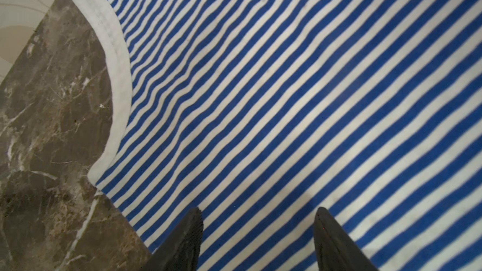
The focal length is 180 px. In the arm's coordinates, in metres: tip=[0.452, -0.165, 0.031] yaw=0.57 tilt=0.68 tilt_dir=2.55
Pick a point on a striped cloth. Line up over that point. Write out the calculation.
Striped cloth: pixel (320, 76)
Spot straight below the gripper: (266, 205)
Offset right in the picture ≈ 0.034 m
Offset up in the picture ≈ 0.073 m
Picture right, in the arm's axes = (cos(yaw), sin(yaw)) = (cos(0.57), sin(0.57)) = (0.842, 0.540)
Picture up, in the arm's axes = (-sin(yaw), cos(yaw)) = (-0.540, 0.842)
Move = offset right × picture right + offset up × picture up = 0.034 × (0.842, 0.540) + 0.073 × (-0.540, 0.842) = (-0.011, 0.080) m
Target = tip + move = (0.452, -0.165) + (-0.011, 0.080) = (0.441, -0.085) m
Length of the move = √((-0.011)² + 0.080²) = 0.081 m
Lined up before the move (within 0.02 m)? 0.081 ≥ 0.02, so no
